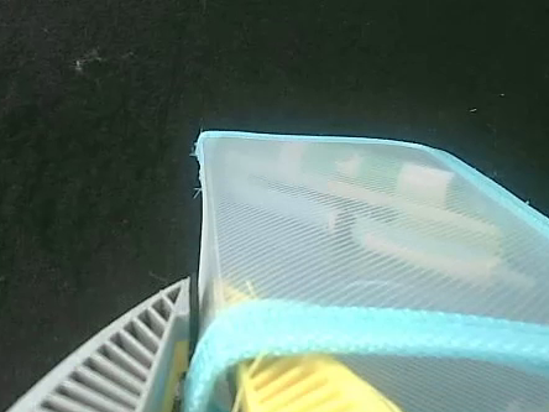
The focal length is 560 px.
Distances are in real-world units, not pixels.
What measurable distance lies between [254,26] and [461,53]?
0.133 m

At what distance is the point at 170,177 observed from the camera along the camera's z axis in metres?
0.322

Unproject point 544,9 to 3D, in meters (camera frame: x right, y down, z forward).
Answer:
(0.175, -0.127, 0.374)

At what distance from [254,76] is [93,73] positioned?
0.103m

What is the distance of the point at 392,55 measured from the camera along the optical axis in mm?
359

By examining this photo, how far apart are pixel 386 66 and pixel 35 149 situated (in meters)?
0.220

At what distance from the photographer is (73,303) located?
0.290 metres

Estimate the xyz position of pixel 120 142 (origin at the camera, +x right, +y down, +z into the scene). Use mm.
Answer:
(-92, -38, 334)

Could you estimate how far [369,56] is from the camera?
0.360 m

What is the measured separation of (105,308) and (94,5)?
0.707 ft

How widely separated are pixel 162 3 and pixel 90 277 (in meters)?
0.198

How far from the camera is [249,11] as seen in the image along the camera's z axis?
0.379 meters

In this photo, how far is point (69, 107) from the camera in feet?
1.135

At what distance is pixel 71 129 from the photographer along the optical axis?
339mm

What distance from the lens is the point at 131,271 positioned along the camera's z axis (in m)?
0.297

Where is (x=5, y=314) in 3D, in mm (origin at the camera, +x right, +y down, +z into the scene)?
(-140, 57, 288)

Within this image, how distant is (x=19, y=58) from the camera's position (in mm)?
364

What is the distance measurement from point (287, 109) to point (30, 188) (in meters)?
0.158
